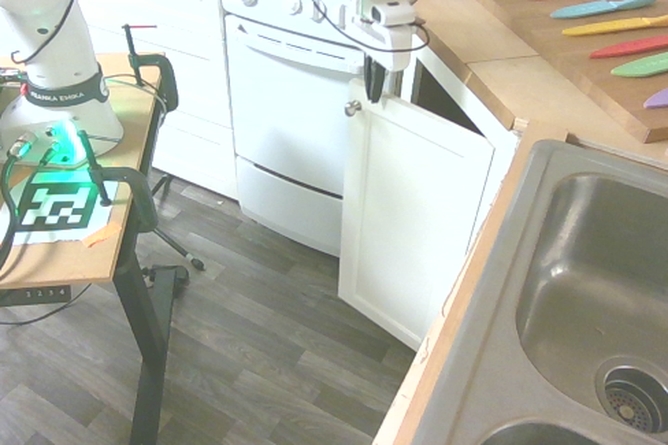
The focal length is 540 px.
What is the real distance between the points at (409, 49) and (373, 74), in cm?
11.5
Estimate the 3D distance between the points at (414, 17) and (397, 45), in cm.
5.7
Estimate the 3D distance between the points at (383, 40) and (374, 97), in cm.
14.3
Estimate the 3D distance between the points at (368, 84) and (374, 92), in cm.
2.0
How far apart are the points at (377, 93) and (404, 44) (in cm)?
15.5
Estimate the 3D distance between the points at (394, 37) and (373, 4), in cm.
7.0
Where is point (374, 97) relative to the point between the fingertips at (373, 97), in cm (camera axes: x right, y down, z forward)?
0.2, 0.1, -1.0
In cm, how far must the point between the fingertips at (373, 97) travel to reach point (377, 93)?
1.7
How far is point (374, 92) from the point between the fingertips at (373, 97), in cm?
2.1
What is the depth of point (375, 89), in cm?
105.6
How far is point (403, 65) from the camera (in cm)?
94.9
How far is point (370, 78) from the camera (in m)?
1.050
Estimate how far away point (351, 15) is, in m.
1.062
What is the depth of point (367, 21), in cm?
97.7
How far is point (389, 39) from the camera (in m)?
0.921
